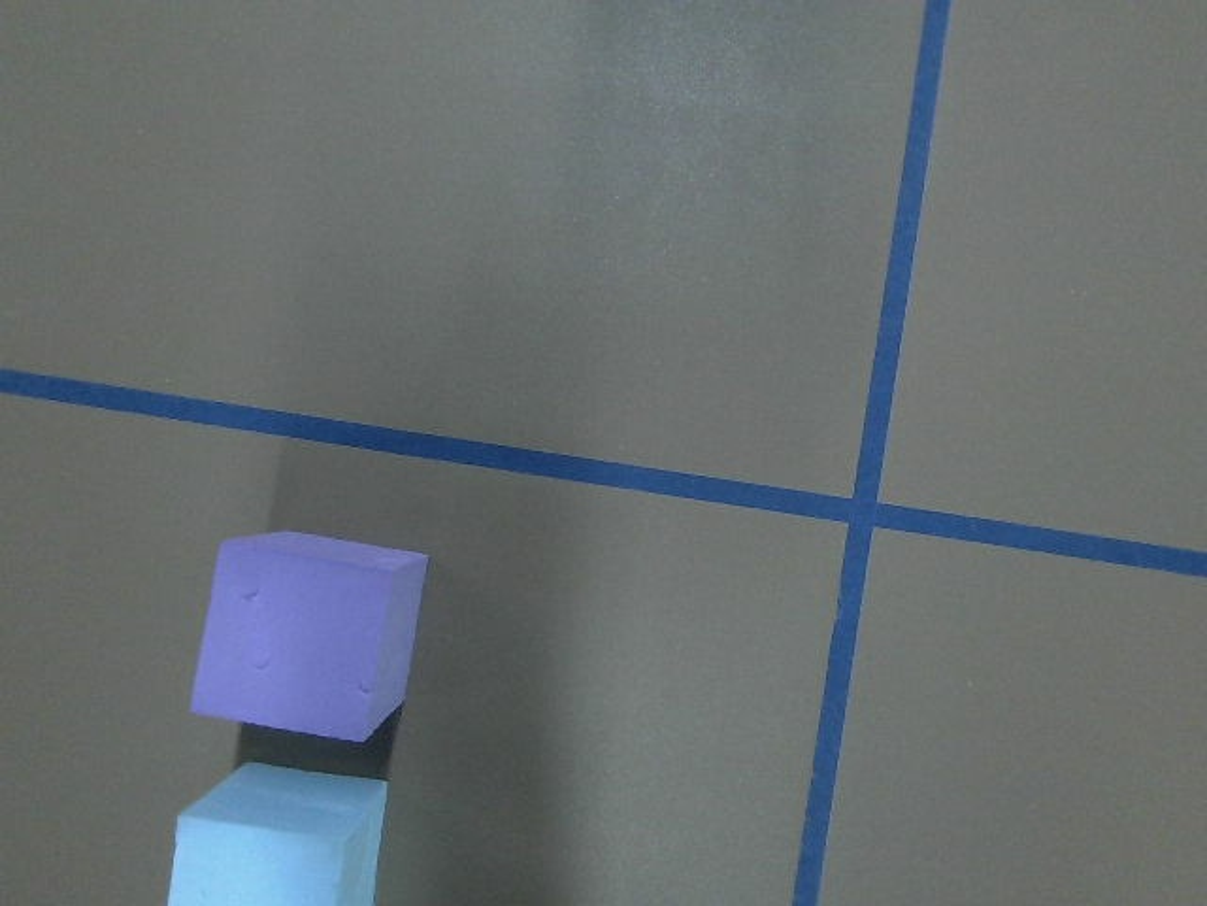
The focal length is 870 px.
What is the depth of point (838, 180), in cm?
36.6
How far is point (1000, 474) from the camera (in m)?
0.363
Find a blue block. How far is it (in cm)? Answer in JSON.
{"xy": [274, 859], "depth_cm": 30.0}
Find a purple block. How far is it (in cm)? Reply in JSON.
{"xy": [304, 633], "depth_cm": 30.2}
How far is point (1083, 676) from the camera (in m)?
0.360
